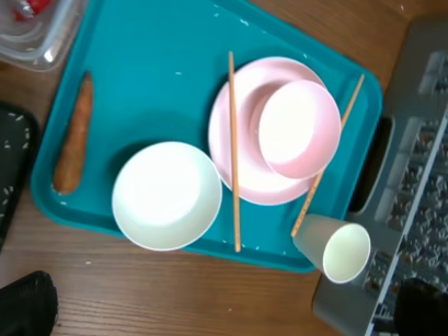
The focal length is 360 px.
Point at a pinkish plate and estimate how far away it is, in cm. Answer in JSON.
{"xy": [267, 189], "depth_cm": 47.3}
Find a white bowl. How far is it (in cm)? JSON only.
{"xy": [168, 192], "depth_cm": 40.6}
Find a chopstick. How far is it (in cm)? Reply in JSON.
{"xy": [299, 220], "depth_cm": 47.6}
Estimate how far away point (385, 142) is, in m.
0.523
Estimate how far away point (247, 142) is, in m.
0.452
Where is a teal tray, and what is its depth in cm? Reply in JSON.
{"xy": [165, 23], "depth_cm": 39.3}
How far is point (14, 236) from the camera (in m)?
0.369
